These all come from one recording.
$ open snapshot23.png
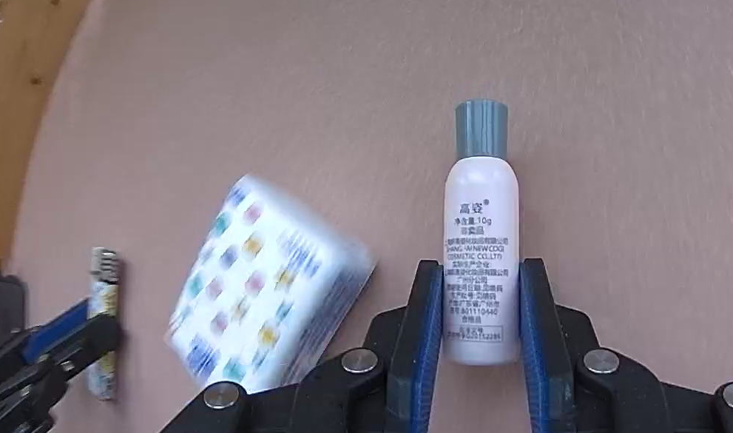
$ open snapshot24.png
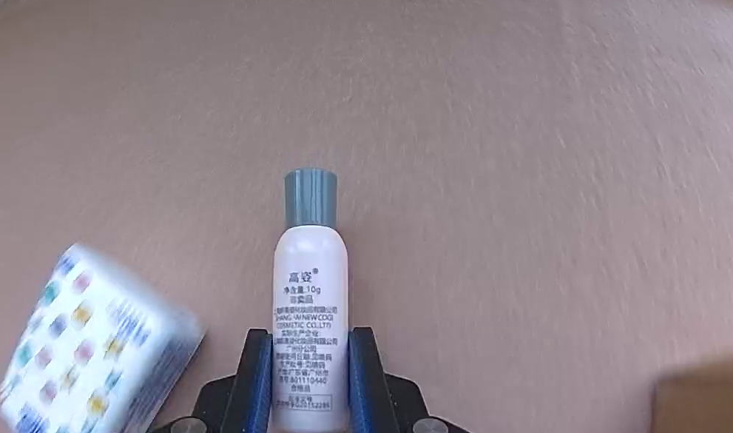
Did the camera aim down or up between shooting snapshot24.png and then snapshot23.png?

Down

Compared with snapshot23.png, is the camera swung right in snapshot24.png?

Yes

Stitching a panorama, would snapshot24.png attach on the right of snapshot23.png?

Yes

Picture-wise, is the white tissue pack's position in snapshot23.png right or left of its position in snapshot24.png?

Right

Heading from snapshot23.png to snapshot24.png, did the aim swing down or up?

Up

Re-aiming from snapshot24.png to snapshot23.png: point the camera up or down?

Down

